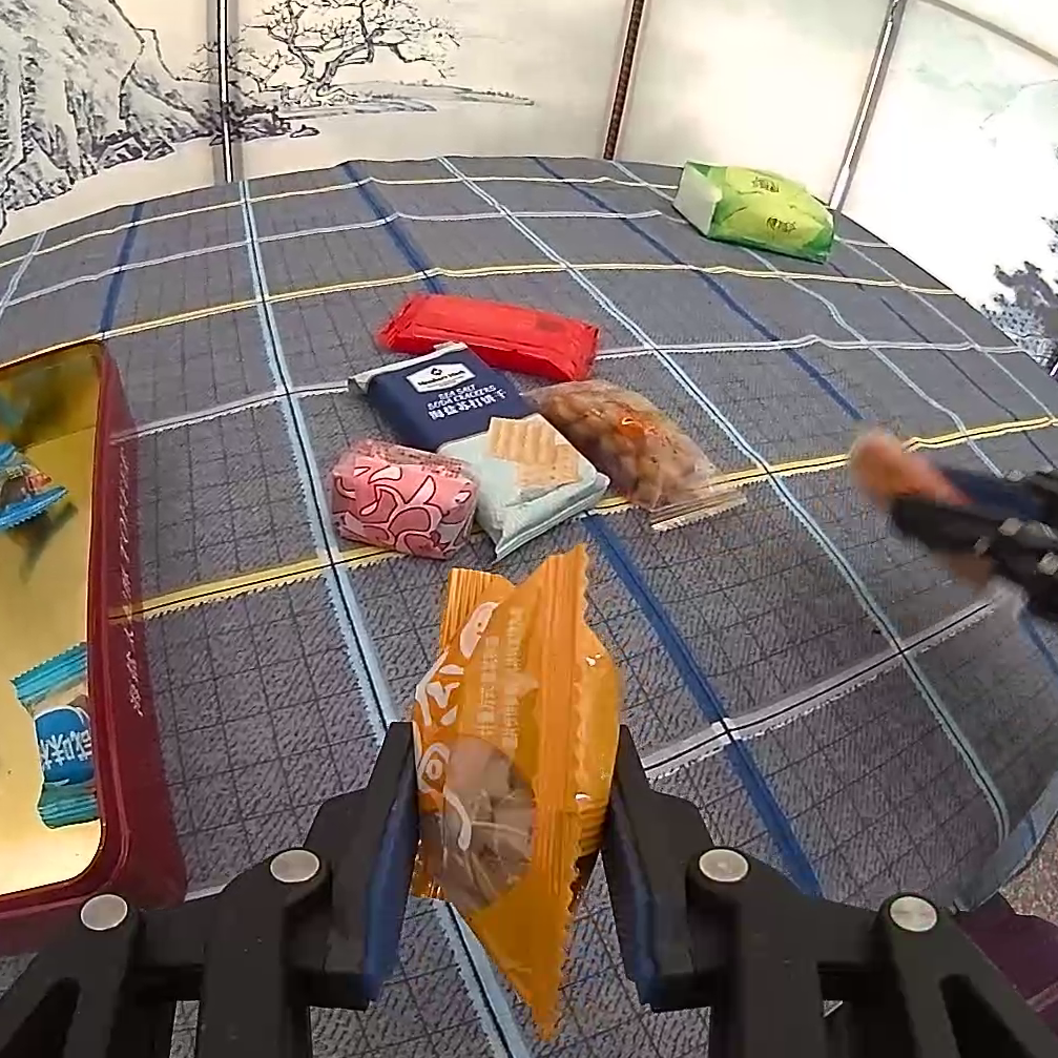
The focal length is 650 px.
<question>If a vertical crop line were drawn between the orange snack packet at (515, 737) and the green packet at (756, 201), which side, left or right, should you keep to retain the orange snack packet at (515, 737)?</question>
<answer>Left</answer>
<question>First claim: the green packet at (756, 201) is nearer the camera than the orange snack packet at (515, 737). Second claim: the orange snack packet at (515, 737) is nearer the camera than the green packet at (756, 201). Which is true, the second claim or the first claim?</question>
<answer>The second claim</answer>
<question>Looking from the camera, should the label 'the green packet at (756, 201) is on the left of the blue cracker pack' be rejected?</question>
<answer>Yes</answer>
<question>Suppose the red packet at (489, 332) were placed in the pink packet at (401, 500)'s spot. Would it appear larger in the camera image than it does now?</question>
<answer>Yes</answer>
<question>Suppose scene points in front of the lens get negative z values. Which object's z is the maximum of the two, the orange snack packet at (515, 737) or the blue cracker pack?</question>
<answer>The orange snack packet</answer>
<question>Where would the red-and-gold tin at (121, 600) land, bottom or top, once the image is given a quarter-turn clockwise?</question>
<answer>Top</answer>
